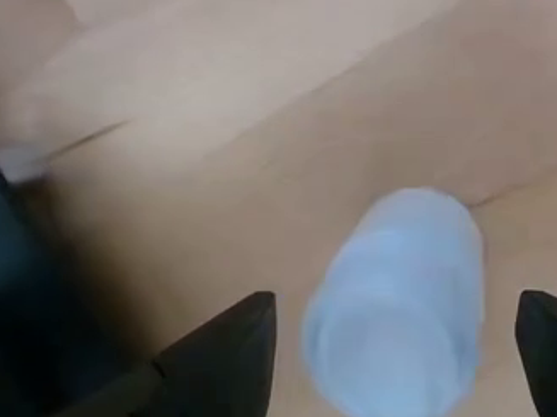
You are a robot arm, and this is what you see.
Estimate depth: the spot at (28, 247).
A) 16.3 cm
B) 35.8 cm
A
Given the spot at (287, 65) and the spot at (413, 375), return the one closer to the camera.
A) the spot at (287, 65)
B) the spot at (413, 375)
B
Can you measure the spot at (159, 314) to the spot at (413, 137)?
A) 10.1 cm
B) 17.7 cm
A
